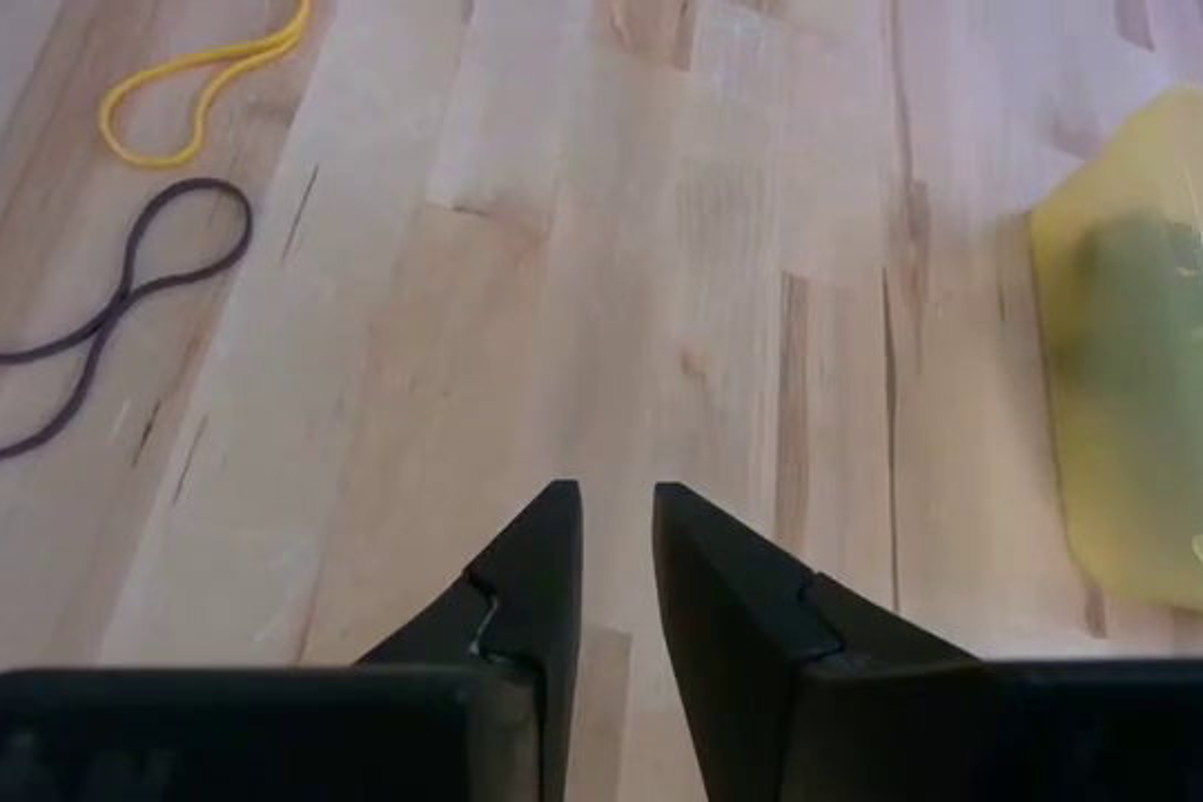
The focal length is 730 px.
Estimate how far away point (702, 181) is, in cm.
27.1
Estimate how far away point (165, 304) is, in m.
0.203
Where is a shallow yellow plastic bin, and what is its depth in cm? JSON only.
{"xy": [1170, 526], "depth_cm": 22.2}
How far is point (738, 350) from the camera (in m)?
0.250
